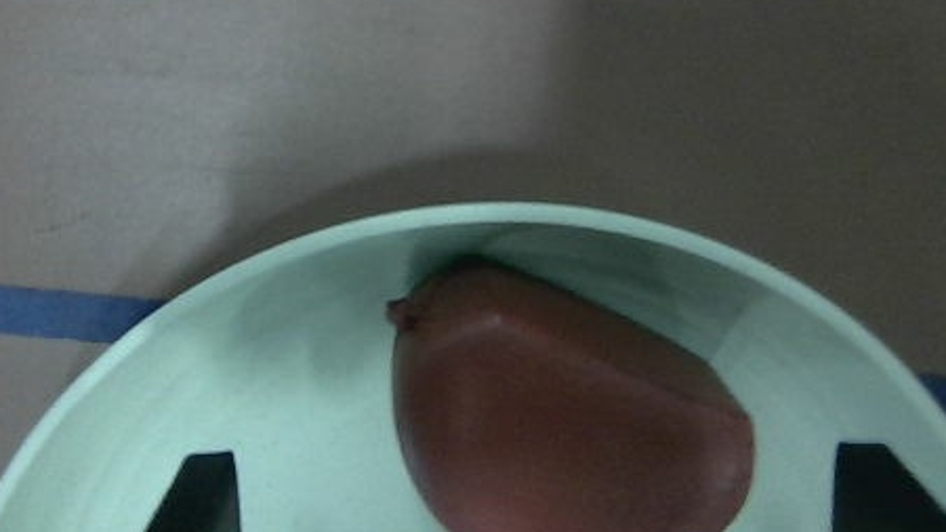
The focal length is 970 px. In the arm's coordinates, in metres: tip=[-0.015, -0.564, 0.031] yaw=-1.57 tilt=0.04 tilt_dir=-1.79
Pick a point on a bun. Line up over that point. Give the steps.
Bun: at (572, 457)
Going straight down, the gripper lands at: (529, 475)
Error right in the image ≈ 0.006 m
Error up in the image ≈ 0.006 m
Image right, in the arm's axes = (cos(yaw), sin(yaw)) = (cos(-1.57), sin(-1.57)) = (0.001, -1.000)
Image up, in the arm's axes = (-sin(yaw), cos(yaw)) = (1.000, 0.001)
Move = error right * image right + error up * image up = 0.006 * (0.001, -1.000) + 0.006 * (1.000, 0.001) = (0.006, -0.006) m
Target = tip + move = (-0.015, -0.564) + (0.006, -0.006) = (-0.009, -0.570) m
Distance to move = sqrt(0.006^2 + (-0.006)^2) = 0.008 m
Already lined up (within 0.02 m)? 0.008 < 0.02, so yes
